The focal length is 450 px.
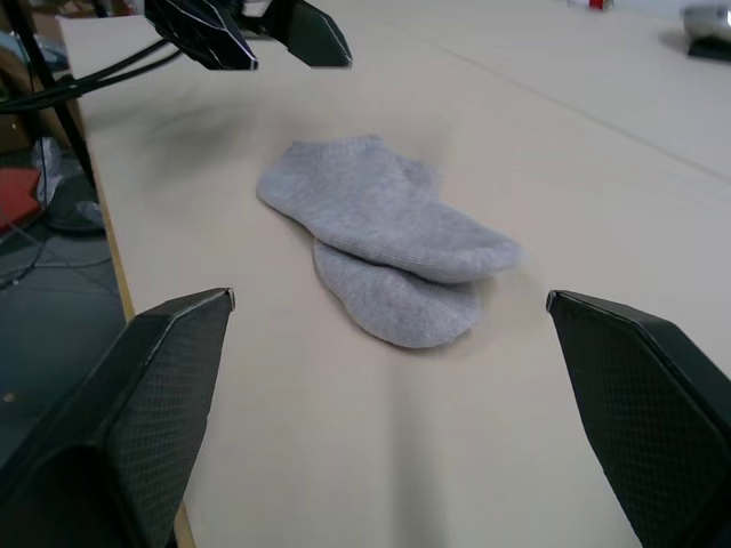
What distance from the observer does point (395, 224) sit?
253mm

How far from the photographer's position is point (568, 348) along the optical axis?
95 millimetres

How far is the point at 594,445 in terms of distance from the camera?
82mm

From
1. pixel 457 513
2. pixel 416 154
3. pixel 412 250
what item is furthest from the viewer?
pixel 416 154

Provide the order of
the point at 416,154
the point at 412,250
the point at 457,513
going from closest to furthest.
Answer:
1. the point at 457,513
2. the point at 412,250
3. the point at 416,154

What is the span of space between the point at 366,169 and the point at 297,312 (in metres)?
0.12

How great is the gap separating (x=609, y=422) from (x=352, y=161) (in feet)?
0.80

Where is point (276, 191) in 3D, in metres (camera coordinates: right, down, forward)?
(-0.057, -0.050, 0.284)

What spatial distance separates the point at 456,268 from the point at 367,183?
0.10 metres

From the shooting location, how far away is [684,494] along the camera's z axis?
0.06m

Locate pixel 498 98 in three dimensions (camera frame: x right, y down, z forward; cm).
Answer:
(11.9, -15.5, 40.5)

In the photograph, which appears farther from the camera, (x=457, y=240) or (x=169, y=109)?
(x=169, y=109)

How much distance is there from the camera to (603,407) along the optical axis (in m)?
0.08

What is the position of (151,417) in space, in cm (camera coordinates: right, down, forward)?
(-3.0, 2.1, 6.2)

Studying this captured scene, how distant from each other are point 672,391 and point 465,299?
14.7 cm

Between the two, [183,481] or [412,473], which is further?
[412,473]

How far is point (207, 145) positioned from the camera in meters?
0.34

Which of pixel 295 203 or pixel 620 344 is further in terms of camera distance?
pixel 295 203

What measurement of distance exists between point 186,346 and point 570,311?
76mm

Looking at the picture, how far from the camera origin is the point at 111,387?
0.192ft

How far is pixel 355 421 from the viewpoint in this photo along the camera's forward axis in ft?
0.56

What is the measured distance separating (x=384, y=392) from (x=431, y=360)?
0.03 meters

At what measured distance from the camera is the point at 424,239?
23.5cm
